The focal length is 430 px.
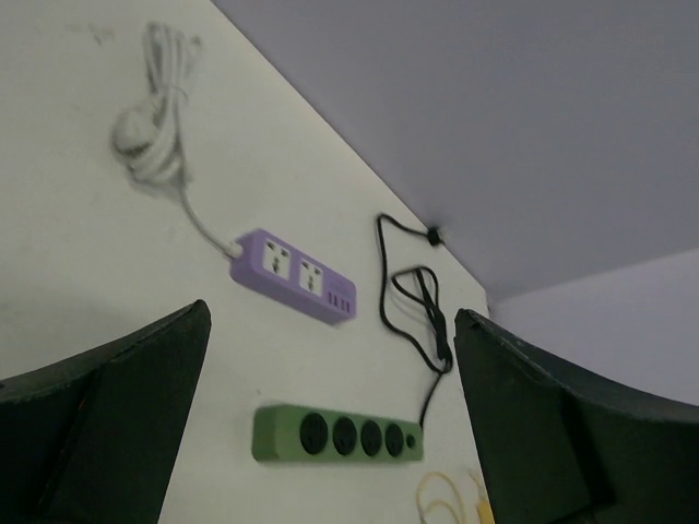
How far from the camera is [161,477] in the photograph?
11.3 cm

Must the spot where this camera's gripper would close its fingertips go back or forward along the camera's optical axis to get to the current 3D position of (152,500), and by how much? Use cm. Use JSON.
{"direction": "back", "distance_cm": 4.2}

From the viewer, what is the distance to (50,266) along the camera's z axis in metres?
0.285

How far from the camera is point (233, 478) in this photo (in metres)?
0.345

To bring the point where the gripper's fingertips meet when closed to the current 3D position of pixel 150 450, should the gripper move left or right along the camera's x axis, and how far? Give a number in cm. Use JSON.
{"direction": "left", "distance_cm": 4.4}

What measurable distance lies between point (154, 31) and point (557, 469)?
0.477m

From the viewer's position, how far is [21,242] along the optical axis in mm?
276

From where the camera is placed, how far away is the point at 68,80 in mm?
333

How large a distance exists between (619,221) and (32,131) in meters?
0.862

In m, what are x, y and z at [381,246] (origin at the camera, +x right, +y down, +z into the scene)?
(0.051, -0.028, 0.647)

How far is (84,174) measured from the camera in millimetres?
322

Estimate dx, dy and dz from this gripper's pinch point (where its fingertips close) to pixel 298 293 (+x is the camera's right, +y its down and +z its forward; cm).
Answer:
(-4.4, 1.1, 28.3)

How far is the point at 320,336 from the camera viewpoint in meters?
0.484

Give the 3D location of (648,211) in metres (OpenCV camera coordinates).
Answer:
(0.530, -0.095, 0.746)

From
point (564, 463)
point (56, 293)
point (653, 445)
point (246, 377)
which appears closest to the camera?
point (653, 445)

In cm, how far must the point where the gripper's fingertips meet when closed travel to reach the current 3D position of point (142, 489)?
7.4

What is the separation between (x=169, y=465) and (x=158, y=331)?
0.130ft

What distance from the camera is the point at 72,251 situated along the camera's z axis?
0.980 feet

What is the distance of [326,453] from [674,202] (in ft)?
2.372

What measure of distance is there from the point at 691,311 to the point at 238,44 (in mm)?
898

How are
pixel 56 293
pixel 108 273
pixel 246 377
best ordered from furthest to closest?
pixel 246 377 > pixel 108 273 > pixel 56 293

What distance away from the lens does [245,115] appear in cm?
49.1

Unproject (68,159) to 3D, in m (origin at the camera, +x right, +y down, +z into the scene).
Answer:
(-0.208, -0.078, 0.315)

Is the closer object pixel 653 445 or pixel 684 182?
pixel 653 445

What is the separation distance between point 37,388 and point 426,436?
1.950 feet

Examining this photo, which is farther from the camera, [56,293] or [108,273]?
[108,273]

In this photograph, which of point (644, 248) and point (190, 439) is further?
point (644, 248)
